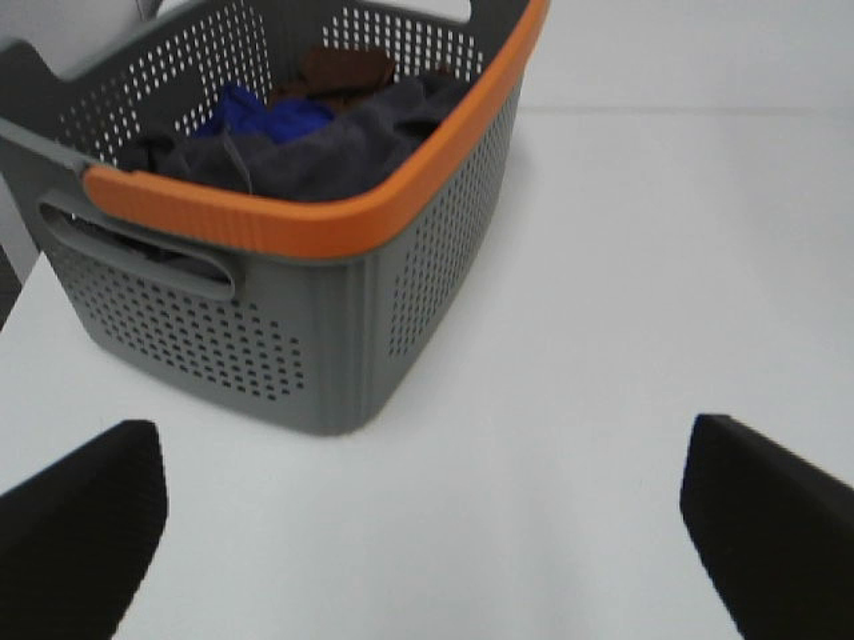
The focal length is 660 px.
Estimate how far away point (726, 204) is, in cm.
63.9
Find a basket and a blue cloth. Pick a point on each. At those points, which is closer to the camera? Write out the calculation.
Basket: at (288, 312), depth ≈ 33.9 cm
Blue cloth: at (291, 119), depth ≈ 55.9 cm
Compare the depths: 33.9 < 55.9
Closer to the camera: basket
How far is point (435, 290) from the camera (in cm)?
45.1
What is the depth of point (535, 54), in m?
0.85
